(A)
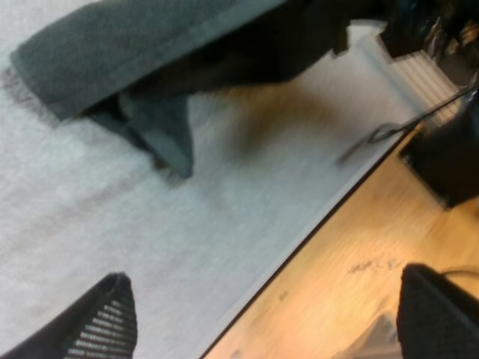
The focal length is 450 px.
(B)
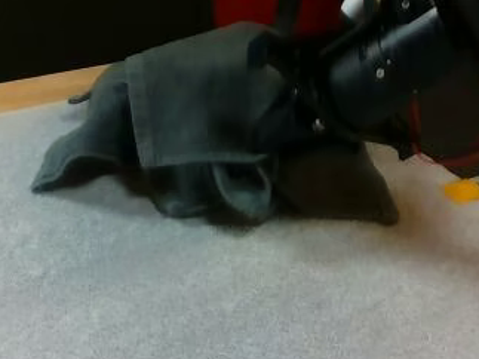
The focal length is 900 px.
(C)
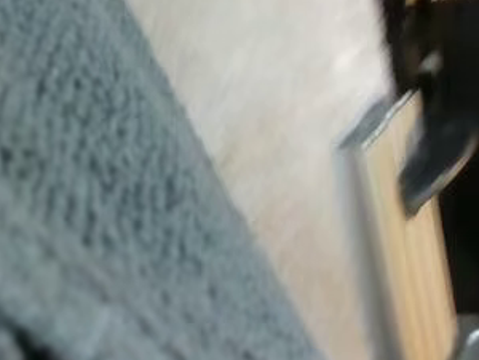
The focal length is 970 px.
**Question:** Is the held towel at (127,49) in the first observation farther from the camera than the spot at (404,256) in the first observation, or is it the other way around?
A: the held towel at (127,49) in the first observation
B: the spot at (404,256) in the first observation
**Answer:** B

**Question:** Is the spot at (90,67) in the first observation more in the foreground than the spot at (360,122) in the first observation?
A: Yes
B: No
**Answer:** A

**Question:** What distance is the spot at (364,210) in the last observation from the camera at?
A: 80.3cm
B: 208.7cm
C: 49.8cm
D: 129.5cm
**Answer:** C

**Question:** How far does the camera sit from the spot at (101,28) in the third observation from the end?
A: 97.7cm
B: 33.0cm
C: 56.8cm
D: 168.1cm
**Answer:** B

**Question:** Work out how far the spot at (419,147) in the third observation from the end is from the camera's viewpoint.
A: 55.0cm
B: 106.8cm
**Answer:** A

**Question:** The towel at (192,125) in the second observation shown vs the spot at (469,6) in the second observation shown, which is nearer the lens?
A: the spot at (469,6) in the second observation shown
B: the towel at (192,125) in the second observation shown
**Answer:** A

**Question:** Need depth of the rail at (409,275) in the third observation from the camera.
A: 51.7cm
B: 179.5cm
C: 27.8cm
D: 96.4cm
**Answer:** A

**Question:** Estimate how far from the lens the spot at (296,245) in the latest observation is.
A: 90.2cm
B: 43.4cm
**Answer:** B

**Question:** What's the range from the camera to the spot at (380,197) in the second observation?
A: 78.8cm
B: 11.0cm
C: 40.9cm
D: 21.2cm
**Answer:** A

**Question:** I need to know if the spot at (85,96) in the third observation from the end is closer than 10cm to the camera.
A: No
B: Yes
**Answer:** A

